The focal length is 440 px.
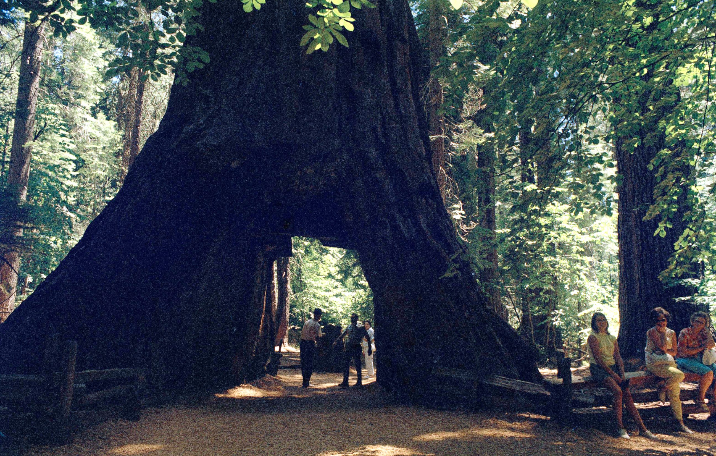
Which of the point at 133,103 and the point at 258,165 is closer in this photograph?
the point at 258,165

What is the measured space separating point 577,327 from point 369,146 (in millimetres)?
13374

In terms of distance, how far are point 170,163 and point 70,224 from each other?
1183 centimetres

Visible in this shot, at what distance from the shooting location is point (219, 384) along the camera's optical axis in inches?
376

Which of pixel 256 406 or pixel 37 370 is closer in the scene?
pixel 37 370

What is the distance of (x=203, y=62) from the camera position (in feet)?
29.8

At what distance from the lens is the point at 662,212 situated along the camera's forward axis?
6.13 m

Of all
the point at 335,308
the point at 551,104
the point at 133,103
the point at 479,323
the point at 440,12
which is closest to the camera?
the point at 551,104

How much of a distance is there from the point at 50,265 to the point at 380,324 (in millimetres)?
14352

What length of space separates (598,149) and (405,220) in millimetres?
19672

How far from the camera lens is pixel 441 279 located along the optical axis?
27.7 ft

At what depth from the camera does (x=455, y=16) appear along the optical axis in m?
14.0

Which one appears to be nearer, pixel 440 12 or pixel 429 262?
pixel 429 262

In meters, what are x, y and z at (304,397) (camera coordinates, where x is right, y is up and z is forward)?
(-1.20, -3.82, 9.93)

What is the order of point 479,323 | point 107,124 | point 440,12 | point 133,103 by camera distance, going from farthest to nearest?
point 107,124 → point 133,103 → point 440,12 → point 479,323

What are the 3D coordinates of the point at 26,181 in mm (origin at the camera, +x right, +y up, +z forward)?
(-11538, 1618, 15297)

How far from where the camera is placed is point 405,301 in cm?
852

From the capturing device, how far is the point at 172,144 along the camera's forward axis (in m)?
8.52

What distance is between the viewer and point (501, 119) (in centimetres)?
1994

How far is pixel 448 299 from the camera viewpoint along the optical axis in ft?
27.0

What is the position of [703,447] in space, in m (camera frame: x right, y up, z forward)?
(4.81, -3.05, 6.12)

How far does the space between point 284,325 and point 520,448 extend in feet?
60.9

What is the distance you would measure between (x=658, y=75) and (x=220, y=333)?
8.74m
